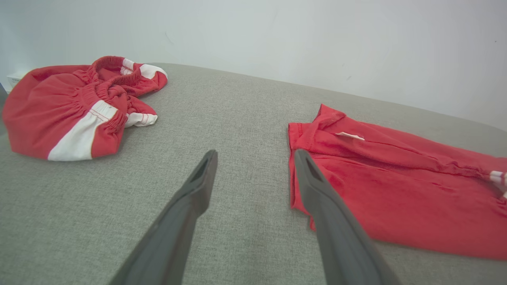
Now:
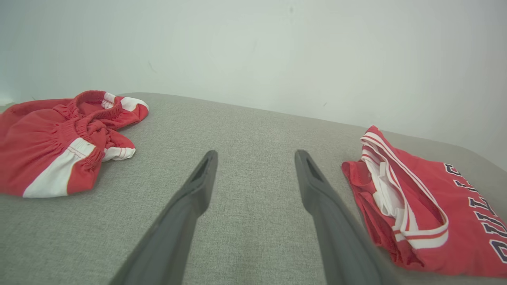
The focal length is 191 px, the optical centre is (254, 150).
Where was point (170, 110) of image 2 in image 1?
[189, 79]
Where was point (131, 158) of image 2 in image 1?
[153, 124]
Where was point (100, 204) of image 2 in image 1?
[125, 169]
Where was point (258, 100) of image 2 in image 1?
[277, 72]
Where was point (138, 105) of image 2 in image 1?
[156, 73]
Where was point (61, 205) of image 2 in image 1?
[86, 169]
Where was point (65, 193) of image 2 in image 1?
[89, 156]
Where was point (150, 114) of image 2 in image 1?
[169, 83]
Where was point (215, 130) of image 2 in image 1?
[237, 100]
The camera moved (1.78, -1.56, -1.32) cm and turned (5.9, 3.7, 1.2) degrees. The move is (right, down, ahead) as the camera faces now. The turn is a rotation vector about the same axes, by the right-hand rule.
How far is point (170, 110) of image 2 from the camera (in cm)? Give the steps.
Match in image 1: (189, 79)
Lens distortion: small
Corrected for the turn = (189, 79) rotated by (-5.9, -3.7, -1.2) degrees = (176, 101)
Disparity in y = 101 - 110 = -9 px, too small to triangulate
Depth: about 38.6 cm
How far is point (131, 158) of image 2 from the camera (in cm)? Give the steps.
Match in image 1: (153, 124)
Lens distortion: small
Corrected for the turn = (153, 124) rotated by (-5.9, -3.7, -1.2) degrees = (137, 146)
Disparity in y = 146 - 158 = -12 px
Pixels from centre = 146 - 150 = -4 px
Depth = (focal length * move down - pixels from centre * move ahead) / disparity = (191 * (-1.56) - (-4) * (-1.32)) / (-12) = (-297.96 - 5.28) / (-12) = -303.24 / (-12) = 25.3 cm
